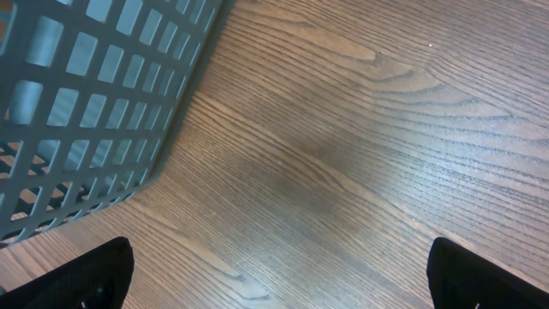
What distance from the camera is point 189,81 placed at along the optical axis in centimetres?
31.1

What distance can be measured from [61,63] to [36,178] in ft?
0.250

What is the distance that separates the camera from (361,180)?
287 millimetres

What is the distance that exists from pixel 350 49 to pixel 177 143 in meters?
0.228

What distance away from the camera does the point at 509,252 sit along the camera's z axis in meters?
0.254

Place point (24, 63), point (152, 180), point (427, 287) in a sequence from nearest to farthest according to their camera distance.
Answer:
point (427, 287), point (24, 63), point (152, 180)

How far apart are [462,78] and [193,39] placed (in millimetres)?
260

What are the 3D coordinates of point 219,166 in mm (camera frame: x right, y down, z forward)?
(-67, 13, 330)

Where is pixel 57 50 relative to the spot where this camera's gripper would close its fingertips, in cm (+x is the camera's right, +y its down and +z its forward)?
(-12.0, -9.2, 5.7)

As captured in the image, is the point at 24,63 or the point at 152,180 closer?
the point at 24,63

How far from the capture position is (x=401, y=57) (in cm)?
27.5

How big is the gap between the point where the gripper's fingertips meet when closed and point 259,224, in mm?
228

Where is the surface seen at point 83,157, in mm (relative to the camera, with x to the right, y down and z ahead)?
(-144, 1, 207)

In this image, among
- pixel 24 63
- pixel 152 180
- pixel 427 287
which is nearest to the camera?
pixel 427 287

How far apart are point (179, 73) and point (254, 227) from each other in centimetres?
18.4

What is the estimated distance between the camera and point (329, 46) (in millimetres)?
293

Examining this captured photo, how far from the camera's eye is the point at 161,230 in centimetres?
35.4

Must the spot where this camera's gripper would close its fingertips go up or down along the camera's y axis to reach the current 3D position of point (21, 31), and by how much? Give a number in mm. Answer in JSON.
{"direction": "up", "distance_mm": 94}

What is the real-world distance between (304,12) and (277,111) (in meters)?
0.110

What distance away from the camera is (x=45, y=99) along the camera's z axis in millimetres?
159

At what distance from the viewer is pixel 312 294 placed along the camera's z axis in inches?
11.96

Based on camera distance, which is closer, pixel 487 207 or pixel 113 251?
pixel 113 251

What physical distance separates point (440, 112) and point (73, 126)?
307mm

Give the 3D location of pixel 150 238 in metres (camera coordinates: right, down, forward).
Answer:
(-0.162, 0.107, 0.358)

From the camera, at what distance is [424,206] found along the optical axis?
27.2 cm

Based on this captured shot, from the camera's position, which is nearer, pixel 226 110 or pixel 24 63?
pixel 24 63

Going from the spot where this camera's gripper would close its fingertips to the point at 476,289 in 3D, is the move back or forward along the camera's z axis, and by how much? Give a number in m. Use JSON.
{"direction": "back", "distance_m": 0.032}
